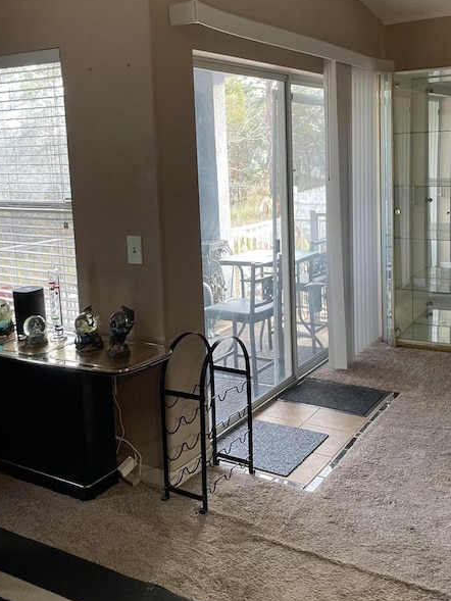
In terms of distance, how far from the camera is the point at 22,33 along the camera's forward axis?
2932 millimetres

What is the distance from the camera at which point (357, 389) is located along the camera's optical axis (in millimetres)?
3998

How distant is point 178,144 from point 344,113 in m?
1.63

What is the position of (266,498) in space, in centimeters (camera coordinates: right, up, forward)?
(17, -81, 282)

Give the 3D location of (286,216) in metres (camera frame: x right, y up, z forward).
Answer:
(0.36, 0.49, 3.90)

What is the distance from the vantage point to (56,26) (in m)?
2.82

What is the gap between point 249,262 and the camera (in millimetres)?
3623

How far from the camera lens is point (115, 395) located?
116 inches

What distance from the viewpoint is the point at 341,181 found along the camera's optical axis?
13.3 ft

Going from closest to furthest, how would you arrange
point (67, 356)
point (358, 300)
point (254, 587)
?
point (254, 587)
point (67, 356)
point (358, 300)

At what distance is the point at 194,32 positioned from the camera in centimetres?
278

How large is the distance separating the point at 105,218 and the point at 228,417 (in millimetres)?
1263

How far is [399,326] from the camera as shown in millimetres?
4781

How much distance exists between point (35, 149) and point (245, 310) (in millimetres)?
1370

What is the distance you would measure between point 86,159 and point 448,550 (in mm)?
2088

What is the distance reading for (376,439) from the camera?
3333mm

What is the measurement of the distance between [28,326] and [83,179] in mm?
680

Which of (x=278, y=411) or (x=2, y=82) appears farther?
(x=278, y=411)

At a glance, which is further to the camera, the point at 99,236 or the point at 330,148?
the point at 330,148

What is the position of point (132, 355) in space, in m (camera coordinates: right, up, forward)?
(-0.37, -0.22, 2.69)

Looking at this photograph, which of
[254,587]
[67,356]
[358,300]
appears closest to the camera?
[254,587]

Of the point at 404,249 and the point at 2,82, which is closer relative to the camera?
the point at 2,82

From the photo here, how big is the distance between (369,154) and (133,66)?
2.31m
